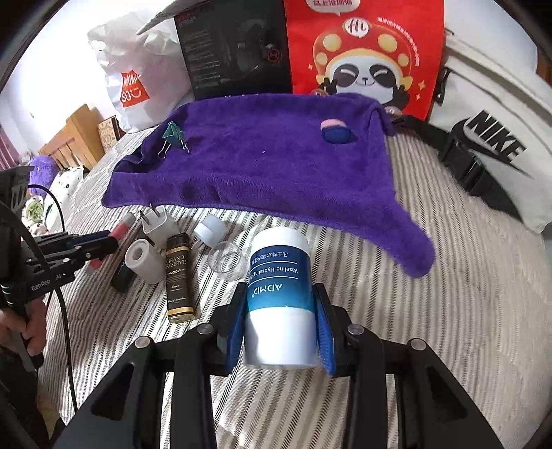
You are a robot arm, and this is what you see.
distance from camera to the spot at pixel x=449, y=258? 14.6 centimetres
Check whether the distance from the camera to the spot at pixel x=379, y=236 is below 30 centimetres. yep
Check if the spot at pixel x=356, y=59 is closer to camera than the spot at pixel x=387, y=107. yep
Determine whether the spot at pixel x=269, y=276 is positioned at a distance of less than 4 centimetres from the camera. nope
Can you tell how far the spot at pixel x=204, y=80 is from the camera? 31.3 centimetres
Estimate the distance from the camera to the spot at pixel x=281, y=196. 16.0 centimetres
